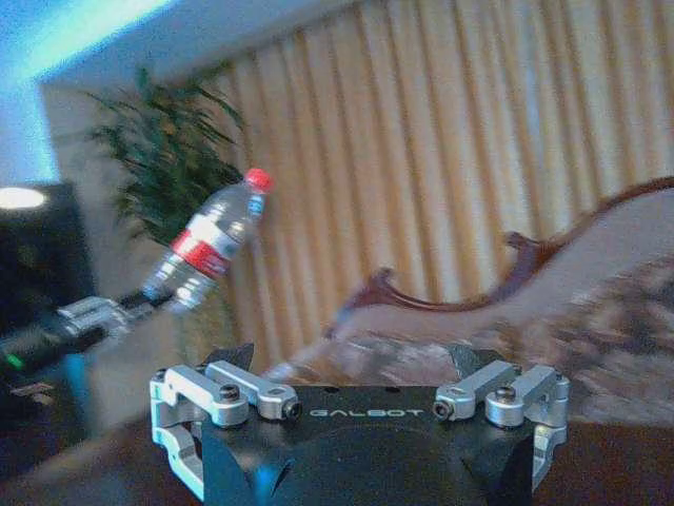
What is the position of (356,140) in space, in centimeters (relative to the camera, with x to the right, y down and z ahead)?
(13.9, -67.8, 242.0)

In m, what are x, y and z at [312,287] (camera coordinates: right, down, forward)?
(-0.133, 0.202, 2.675)

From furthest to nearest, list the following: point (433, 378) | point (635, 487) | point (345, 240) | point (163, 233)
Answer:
point (345, 240) → point (163, 233) → point (433, 378) → point (635, 487)

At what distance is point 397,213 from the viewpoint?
235.4 cm

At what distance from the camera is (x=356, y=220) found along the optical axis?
2.48m

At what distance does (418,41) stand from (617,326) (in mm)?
1706

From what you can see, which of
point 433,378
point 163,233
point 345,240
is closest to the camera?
point 433,378

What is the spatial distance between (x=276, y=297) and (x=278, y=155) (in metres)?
0.95

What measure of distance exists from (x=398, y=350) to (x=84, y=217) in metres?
1.86

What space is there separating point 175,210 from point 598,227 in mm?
1833

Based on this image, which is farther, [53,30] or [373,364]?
[53,30]

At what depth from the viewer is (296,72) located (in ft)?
8.37

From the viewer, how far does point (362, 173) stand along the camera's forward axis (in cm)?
242.6

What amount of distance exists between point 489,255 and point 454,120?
73.1 cm

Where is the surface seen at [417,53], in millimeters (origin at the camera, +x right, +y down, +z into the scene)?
(455, -1089, 2200)

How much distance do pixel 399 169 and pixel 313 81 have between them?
780 millimetres

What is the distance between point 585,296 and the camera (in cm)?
144.1

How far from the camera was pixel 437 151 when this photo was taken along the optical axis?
2.21 m

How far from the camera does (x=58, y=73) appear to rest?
2321mm

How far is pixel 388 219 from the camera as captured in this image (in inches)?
93.95

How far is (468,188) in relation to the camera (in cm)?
216.6

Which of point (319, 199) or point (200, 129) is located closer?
point (200, 129)

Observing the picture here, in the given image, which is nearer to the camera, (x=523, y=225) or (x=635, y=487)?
(x=635, y=487)
